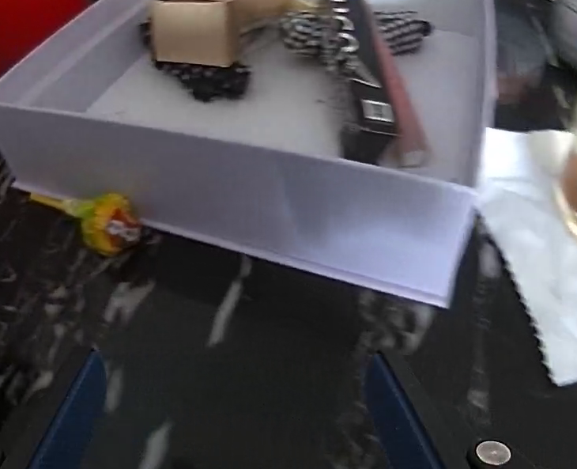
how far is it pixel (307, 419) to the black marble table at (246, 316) 5 centimeters.
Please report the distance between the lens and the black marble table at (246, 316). 18 centimeters.
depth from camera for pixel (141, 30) 29 centimeters.
